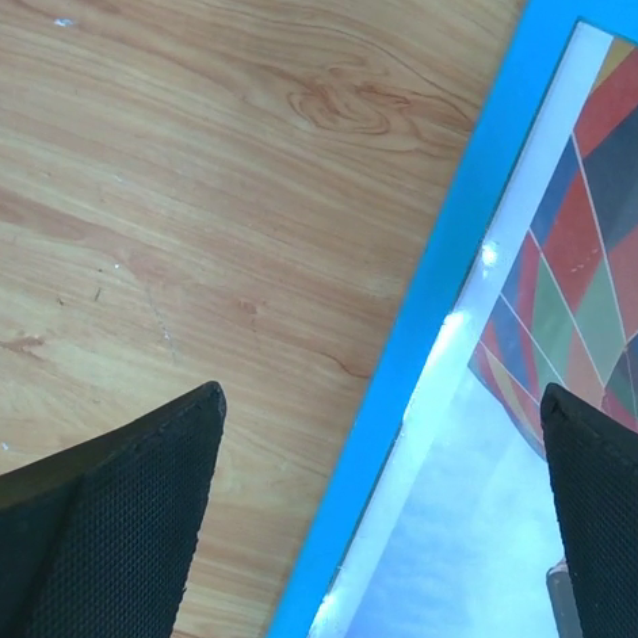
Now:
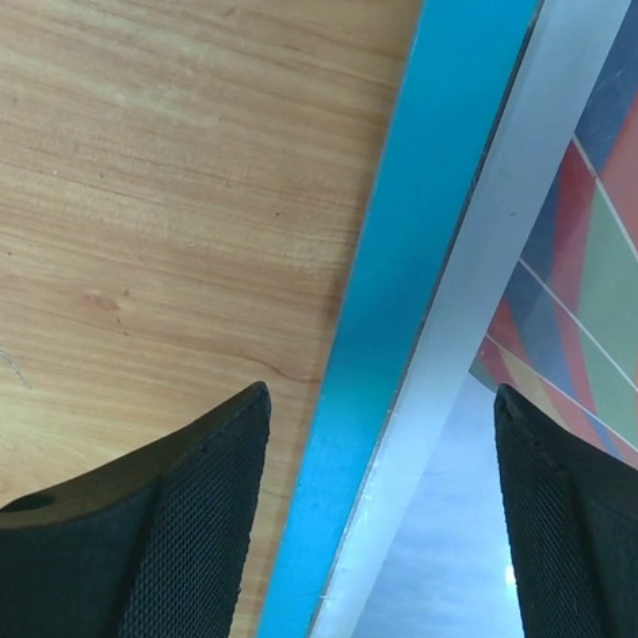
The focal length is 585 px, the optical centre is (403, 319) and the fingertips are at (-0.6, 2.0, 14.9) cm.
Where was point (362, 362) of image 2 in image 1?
[397, 362]
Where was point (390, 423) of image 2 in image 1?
[408, 411]
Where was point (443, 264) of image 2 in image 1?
[456, 297]
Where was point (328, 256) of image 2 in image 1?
[390, 290]
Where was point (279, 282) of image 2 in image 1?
[359, 304]
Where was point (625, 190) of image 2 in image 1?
[555, 259]
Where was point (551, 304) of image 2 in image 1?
[517, 324]
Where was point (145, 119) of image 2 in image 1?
[308, 202]
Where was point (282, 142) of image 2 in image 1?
[377, 222]
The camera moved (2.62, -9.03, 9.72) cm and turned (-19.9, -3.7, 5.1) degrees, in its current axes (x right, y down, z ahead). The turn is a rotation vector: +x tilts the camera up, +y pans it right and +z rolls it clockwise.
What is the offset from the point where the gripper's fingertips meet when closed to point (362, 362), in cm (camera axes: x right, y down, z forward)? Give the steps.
In image 1: (397, 362)
Lens distortion: small
Without the rotation = (397, 362) rotated by (19.9, 3.7, -5.1) degrees = (430, 153)
Parallax in y = 153 - 362 = -209 px
Pixels from centre = 153 - 319 = -166 px
Depth = (focal length * move down - pixels from centre * move ahead) / parallax = (585 * (-9.03) - (-166) * 9.72) / (-209) = (-5282.55 - (-1613.52)) / (-209) = -3669.03 / (-209) = 17.6 cm
Right of the camera = (x - centre x) * depth / focal length = (362 - 403) * 17.6 / 585 = -1.2 cm
Down from the camera = (y - centre y) * depth / focal length = (362 - 319) * 17.6 / 585 = 1.3 cm
Offset = (right, down, depth) - fingertips = (-1.2, 1.3, 17.6) - (-0.6, 2.0, 14.9) = (-0.6, -0.7, 2.7) cm
Would closing now pinch that exact spot? no
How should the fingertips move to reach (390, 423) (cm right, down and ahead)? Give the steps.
In image 1: (408, 411)
Lens distortion: small
Without the rotation = (408, 411) rotated by (19.9, 3.7, -5.1) degrees = (445, 203)
Parallax in y = 203 - 423 = -220 px
Pixels from centre = 203 - 319 = -116 px
Depth = (focal length * move down - pixels from centre * move ahead) / parallax = (585 * (-9.03) - (-116) * 9.72) / (-220) = (-5282.55 - (-1127.52)) / (-220) = -4155.03 / (-220) = 18.9 cm
Right of the camera = (x - centre x) * depth / focal length = (390 - 403) * 18.9 / 585 = -0.4 cm
Down from the camera = (y - centre y) * depth / focal length = (423 - 319) * 18.9 / 585 = 3.4 cm
Offset = (right, down, depth) - fingertips = (-0.4, 3.4, 18.9) - (-0.6, 2.0, 14.9) = (0.2, 1.4, 4.0) cm
Would closing now pinch that exact spot? no
